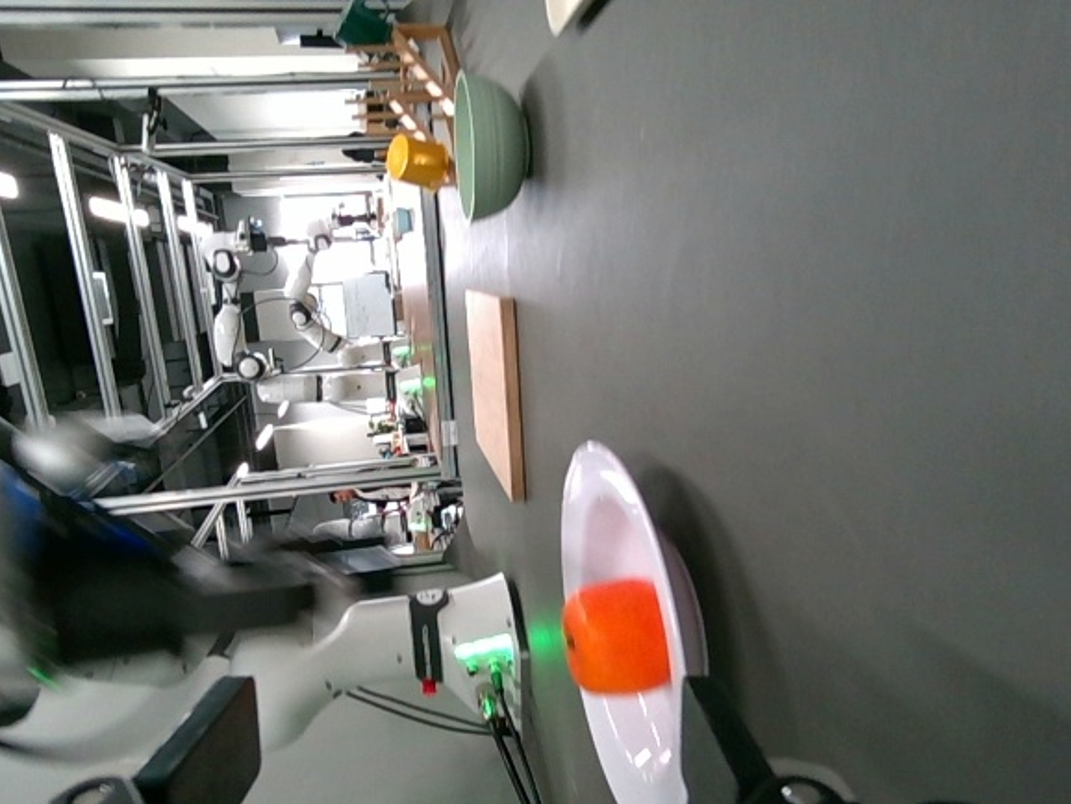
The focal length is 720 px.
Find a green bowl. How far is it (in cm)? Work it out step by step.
Location: (490, 121)
Endpoints: (491, 82), (491, 213)
Size in the image = 213 - 82 = 131 px
Real size ≈ 11.1 cm
Distance from the camera = focal length * real size / size in the image = 720 * 11.1 / 131 = 61.0 cm
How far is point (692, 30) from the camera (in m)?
0.317
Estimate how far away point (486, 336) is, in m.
0.918
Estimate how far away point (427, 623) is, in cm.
96.5
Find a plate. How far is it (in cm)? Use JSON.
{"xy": [614, 541], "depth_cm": 45.4}
